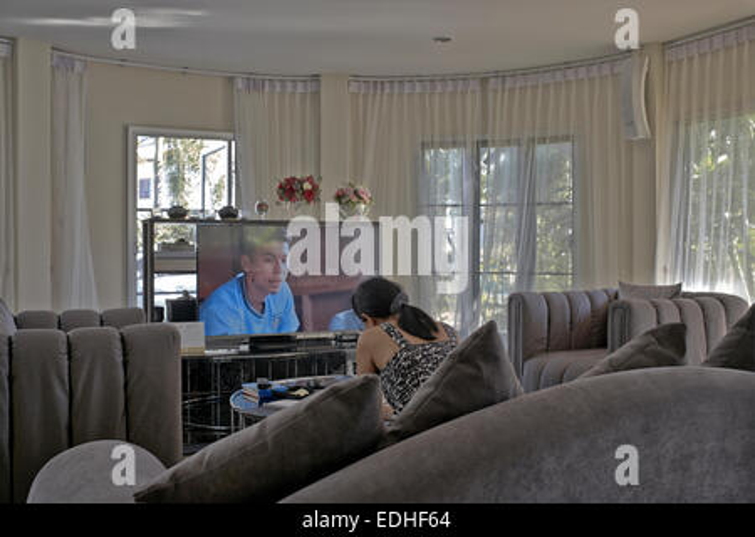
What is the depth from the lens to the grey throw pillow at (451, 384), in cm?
144.7
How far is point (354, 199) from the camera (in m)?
5.77
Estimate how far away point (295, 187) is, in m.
5.64
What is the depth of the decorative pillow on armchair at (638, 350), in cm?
168.9
